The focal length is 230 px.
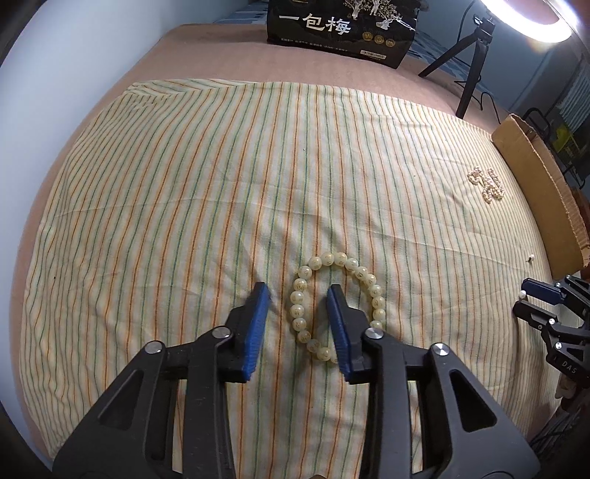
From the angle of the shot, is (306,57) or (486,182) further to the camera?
(306,57)

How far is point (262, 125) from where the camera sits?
0.171 meters

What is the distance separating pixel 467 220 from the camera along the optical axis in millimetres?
160

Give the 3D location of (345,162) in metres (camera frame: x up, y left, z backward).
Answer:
(0.054, -0.038, -0.166)

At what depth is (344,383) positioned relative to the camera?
0.105 metres

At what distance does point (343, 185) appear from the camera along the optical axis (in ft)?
0.511

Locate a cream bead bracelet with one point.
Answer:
(334,260)

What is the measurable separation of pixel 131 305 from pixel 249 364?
9.1 centimetres

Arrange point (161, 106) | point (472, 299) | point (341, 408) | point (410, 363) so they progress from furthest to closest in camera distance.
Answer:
point (161, 106)
point (472, 299)
point (341, 408)
point (410, 363)

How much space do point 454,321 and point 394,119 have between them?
0.656 ft

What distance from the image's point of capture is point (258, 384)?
0.328 ft

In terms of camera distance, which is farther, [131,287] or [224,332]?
[131,287]

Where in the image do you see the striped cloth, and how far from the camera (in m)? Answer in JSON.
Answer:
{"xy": [184, 184], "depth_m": 0.141}

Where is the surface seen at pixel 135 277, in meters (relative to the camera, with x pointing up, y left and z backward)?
(-0.027, 0.097, -0.112)

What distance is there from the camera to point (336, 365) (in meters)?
0.109

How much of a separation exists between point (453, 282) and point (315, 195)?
4.73 inches

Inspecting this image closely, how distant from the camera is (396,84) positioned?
258 mm

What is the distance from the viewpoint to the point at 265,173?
0.152 meters

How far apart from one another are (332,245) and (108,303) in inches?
5.85
